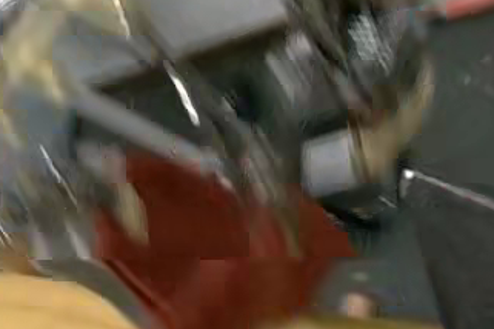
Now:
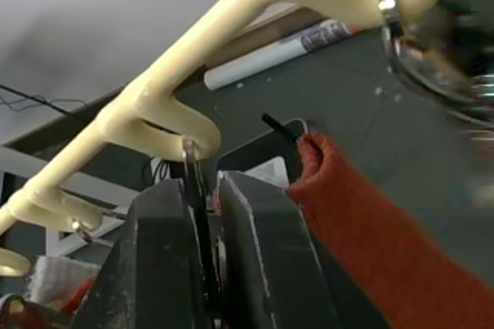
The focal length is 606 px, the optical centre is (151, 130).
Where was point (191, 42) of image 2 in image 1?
moved
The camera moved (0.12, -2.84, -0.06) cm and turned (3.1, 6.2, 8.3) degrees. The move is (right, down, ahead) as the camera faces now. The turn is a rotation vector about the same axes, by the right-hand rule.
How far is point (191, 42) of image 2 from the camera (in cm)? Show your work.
In image 1: it moved, so can't triangulate
Depth ≈ 9.9 cm
